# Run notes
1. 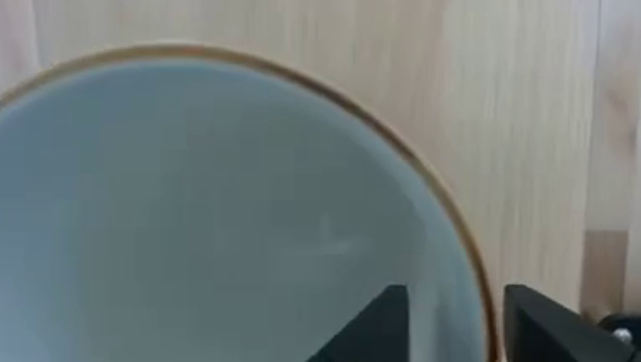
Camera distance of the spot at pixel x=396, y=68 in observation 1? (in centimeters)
19.5 cm
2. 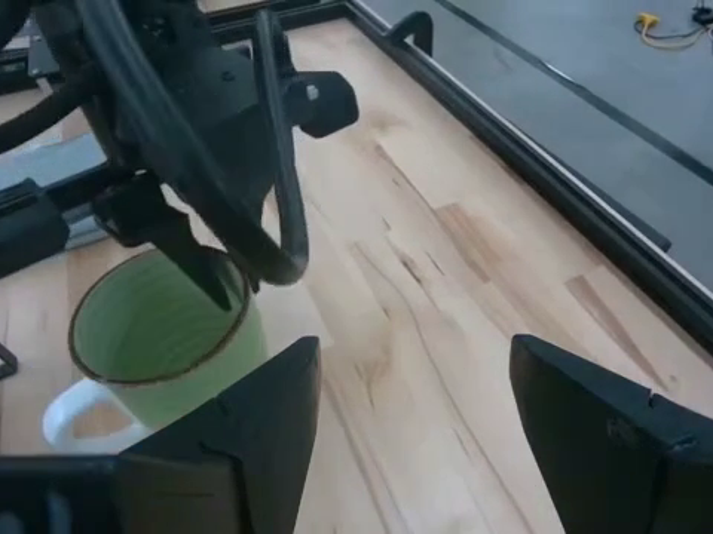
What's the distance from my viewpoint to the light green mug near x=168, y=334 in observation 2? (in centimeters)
27.7 cm
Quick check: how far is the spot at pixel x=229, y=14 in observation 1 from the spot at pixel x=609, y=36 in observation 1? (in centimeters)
15.7 cm
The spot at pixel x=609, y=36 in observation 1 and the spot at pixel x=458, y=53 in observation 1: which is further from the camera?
the spot at pixel x=609, y=36 in observation 1
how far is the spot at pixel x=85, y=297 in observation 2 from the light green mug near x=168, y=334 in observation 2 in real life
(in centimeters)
5.0 cm
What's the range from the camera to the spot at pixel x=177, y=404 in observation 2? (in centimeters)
22.9 cm
